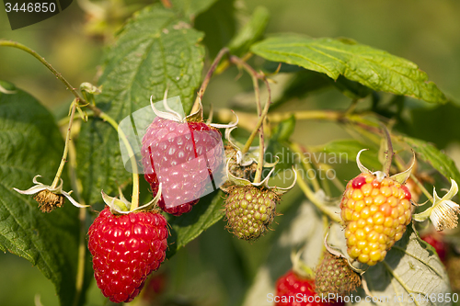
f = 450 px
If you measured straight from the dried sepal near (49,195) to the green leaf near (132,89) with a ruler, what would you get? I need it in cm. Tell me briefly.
Approximately 3.8 centimeters.

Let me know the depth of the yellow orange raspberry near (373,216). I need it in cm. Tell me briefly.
10.3 centimeters or so.

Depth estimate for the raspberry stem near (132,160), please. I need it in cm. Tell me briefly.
Looks like 11.0 centimeters.

